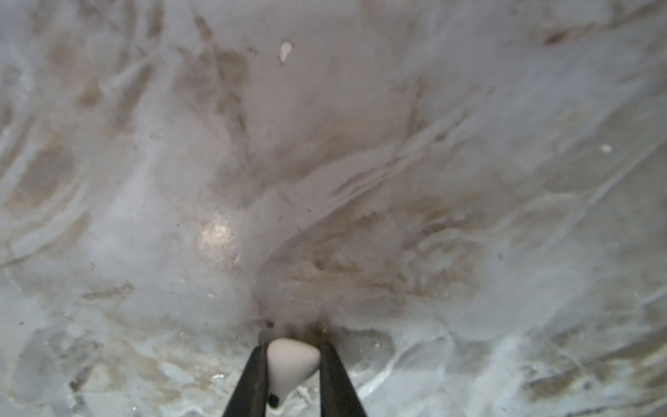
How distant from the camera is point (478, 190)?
7.8cm

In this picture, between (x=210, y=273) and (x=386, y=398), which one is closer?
(x=210, y=273)

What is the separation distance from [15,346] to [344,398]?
0.117 m

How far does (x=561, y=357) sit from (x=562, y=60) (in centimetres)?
8.3

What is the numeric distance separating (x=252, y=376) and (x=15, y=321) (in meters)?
0.087

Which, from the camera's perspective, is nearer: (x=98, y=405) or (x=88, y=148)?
(x=88, y=148)

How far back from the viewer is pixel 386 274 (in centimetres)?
8.7

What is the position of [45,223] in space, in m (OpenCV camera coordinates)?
(-0.083, 0.004, 0.074)

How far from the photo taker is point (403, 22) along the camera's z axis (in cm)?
6.2

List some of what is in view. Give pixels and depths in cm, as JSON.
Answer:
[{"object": "smooth white teardrop earbud", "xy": [291, 366], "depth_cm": 9.3}]

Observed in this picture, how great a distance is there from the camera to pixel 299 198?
76mm

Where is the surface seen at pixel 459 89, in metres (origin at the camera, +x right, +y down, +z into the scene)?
(0.027, -0.025, 0.068)

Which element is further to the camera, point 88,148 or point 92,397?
point 92,397

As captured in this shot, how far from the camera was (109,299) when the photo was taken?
85mm

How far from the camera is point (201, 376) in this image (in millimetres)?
100

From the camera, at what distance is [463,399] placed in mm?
108

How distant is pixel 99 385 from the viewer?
0.327 ft

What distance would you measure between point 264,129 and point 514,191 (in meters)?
0.063
